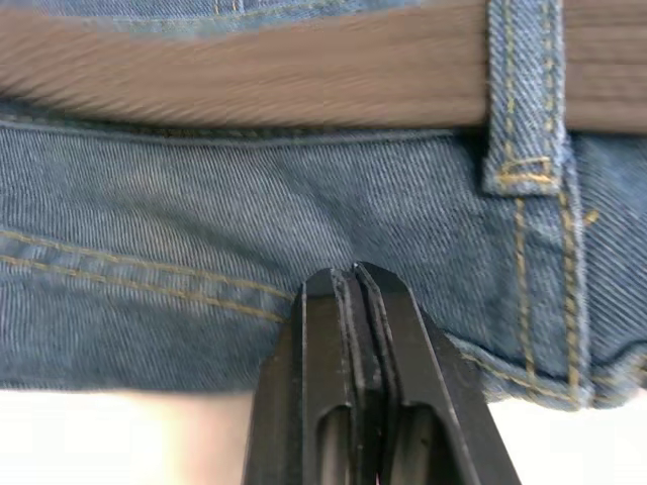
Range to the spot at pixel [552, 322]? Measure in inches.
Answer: Around 3.1 in
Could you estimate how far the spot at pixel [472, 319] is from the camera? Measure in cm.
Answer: Around 8.7 cm
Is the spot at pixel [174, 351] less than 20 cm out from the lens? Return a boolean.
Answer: True
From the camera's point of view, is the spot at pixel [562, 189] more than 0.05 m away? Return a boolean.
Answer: True
